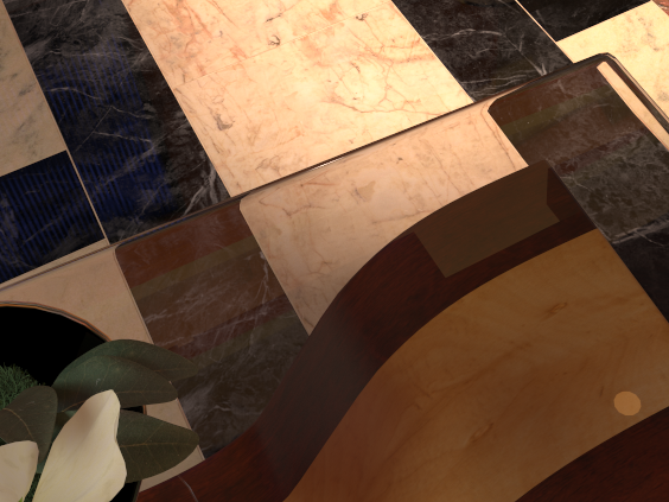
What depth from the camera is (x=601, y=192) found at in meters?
1.27

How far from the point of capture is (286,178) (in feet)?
4.36

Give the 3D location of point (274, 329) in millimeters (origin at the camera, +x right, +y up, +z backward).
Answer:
(-66, -87, -1208)

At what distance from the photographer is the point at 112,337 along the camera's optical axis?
1.22 m

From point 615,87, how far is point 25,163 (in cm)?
117

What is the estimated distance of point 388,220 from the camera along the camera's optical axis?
4.19 ft

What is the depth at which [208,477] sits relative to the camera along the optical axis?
3.67 ft

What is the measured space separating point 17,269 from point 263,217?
764 millimetres

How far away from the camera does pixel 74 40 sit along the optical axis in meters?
2.22

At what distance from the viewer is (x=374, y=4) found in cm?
220

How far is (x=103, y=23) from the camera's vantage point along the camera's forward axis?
224 cm

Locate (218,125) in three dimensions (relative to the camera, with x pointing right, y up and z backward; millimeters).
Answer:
(-224, 244, -2045)

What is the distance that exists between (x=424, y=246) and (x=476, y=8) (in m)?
1.06

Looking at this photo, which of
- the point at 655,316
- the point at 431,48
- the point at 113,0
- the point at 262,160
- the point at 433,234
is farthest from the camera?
the point at 113,0

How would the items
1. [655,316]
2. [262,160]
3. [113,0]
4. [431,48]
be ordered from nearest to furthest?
[655,316] → [262,160] → [431,48] → [113,0]

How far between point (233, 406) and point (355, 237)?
25 cm

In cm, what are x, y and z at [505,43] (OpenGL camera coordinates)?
(35, 42, -210)

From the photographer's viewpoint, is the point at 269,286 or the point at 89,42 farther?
the point at 89,42

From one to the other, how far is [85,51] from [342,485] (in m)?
1.38

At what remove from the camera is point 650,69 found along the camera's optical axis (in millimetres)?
2027

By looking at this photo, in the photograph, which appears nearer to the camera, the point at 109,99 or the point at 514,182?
the point at 514,182

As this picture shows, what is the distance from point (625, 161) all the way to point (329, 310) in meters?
0.42

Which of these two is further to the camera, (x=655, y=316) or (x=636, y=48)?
(x=636, y=48)
